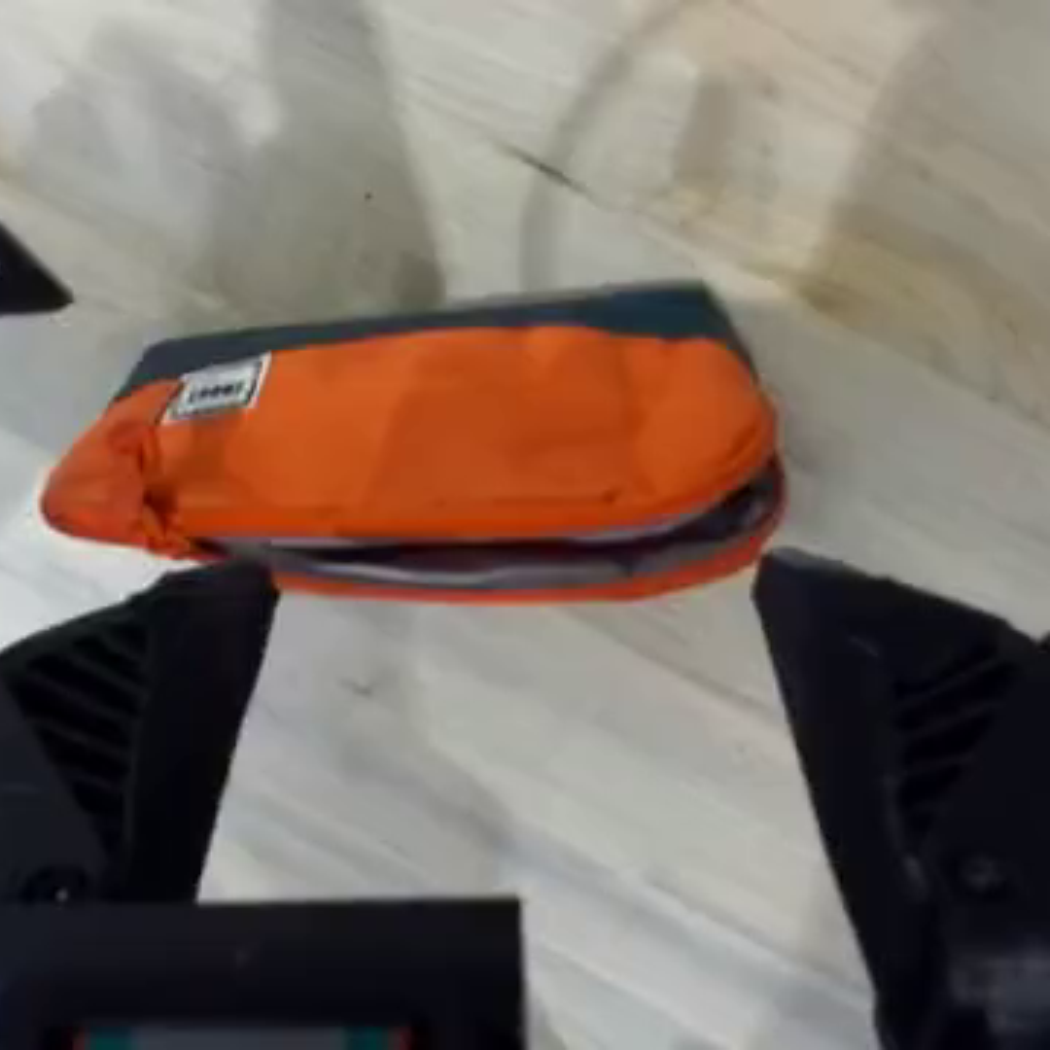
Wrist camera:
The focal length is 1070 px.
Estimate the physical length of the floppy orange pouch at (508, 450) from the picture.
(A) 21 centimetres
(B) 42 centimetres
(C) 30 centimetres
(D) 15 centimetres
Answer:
A
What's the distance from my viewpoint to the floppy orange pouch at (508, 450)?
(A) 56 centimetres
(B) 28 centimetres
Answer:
B
